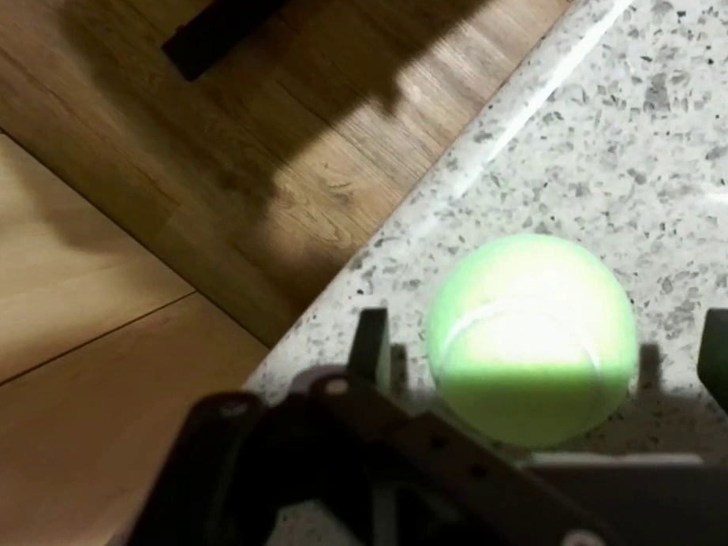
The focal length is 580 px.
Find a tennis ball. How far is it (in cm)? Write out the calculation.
Position in the image: (533, 349)
Opposite edges: (510, 237), (552, 444)
Apparent size = sqrt((552 - 510)^2 + (444 - 237)^2) = 211 px
True size ≈ 6.4 cm
Distance = focal length * true size / apparent size = 580 * 6.4 / 211 = 17.6 cm
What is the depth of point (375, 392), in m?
0.115
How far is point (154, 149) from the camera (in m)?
1.082
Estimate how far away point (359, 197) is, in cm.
110.2
